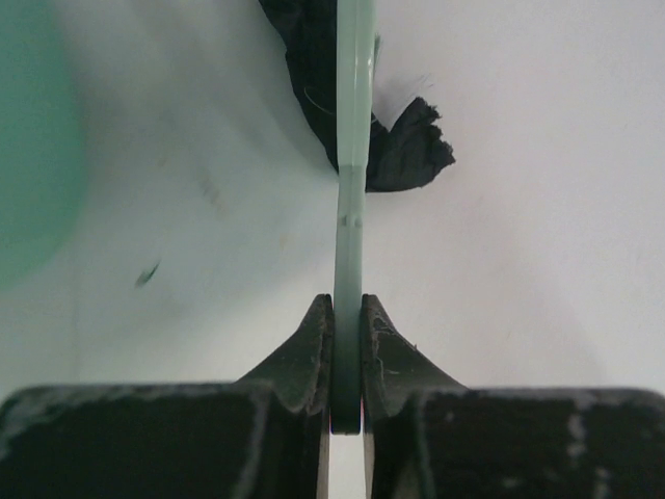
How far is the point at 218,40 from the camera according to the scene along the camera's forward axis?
0.681ft

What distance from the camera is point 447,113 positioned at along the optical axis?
0.749 feet

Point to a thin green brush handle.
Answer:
(354, 156)

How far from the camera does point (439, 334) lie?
8.92 inches

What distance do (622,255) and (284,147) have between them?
20.2 cm

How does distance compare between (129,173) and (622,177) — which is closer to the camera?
(129,173)

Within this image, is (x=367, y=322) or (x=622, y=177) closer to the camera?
(x=367, y=322)

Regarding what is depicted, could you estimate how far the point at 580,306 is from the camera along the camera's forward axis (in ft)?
0.799

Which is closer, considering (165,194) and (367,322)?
(367,322)

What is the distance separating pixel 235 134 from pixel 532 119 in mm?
158

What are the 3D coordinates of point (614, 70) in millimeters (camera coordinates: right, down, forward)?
(164, -104, 248)

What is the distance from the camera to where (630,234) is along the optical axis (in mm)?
250

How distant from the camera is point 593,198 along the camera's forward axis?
0.804ft

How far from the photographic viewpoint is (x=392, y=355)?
91 mm

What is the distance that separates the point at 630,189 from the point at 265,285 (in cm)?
21.5

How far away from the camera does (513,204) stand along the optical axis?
235mm

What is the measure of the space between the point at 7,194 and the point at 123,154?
4.7 cm

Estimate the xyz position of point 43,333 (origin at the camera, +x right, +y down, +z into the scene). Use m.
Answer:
(-0.121, 0.035, 0.192)
